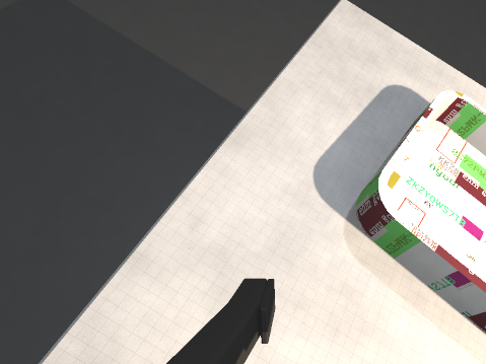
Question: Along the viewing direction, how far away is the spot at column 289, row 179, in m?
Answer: Approximately 0.339 m.

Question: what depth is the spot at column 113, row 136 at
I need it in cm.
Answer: Estimated at 123.8 cm.

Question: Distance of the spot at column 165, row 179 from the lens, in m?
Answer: Approximately 1.203 m.

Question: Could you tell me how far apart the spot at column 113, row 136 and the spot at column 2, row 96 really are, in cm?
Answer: 29.7 cm or so.

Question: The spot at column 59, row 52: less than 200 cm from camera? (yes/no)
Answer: yes

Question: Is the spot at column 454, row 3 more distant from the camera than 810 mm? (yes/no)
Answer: yes

